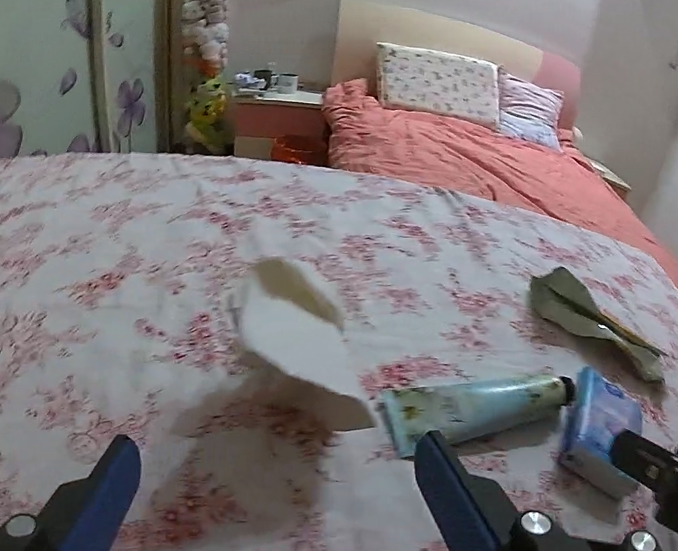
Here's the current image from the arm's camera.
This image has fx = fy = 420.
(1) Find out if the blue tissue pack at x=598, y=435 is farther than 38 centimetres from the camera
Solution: nope
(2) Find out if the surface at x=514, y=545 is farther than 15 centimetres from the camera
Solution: nope
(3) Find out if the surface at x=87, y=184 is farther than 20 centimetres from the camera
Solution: yep
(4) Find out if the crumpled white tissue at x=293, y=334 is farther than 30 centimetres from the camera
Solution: nope
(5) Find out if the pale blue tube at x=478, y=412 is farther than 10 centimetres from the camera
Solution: yep
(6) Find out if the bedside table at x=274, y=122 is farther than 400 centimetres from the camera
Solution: nope
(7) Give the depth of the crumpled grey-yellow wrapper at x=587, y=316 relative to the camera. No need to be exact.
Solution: The depth at the crumpled grey-yellow wrapper at x=587, y=316 is 27 centimetres.
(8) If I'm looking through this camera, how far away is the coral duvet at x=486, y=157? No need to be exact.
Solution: Measured from the camera, the coral duvet at x=486, y=157 is 154 centimetres away.
